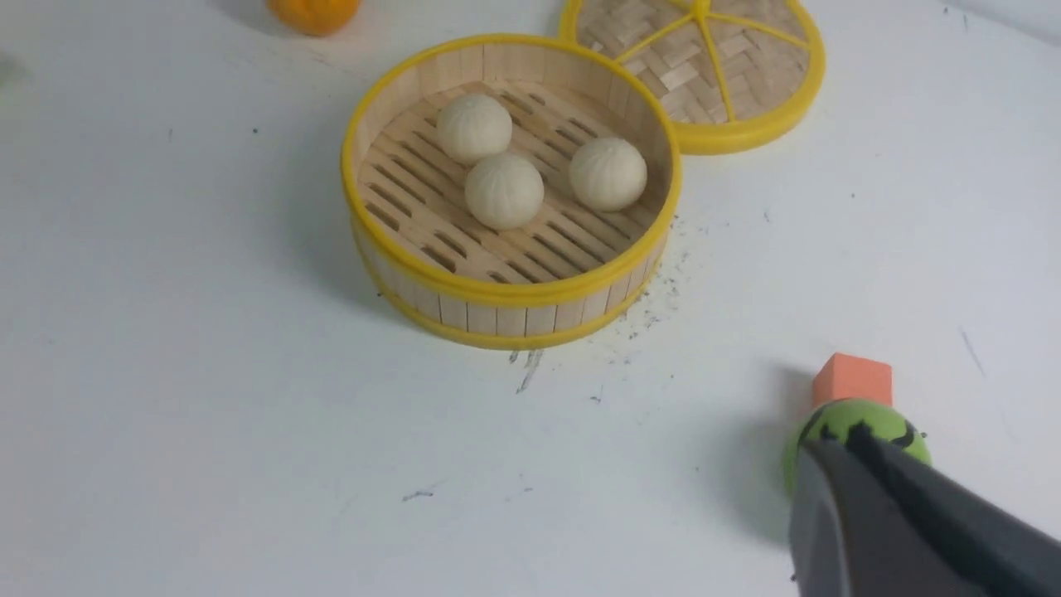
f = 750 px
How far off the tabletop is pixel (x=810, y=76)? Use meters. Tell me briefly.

Its height is 0.022 metres.

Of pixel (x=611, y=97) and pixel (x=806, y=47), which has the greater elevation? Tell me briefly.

Pixel (x=611, y=97) is higher.

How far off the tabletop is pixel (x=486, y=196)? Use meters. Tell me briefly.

Its height is 0.061 metres.

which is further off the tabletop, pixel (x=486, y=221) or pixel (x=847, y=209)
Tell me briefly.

It's pixel (x=486, y=221).

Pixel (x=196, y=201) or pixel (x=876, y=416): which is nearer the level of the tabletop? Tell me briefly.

It's pixel (x=196, y=201).

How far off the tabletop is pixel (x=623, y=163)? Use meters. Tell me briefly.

Its height is 0.071 metres.

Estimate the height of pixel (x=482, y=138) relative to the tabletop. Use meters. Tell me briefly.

Its height is 0.064 metres.

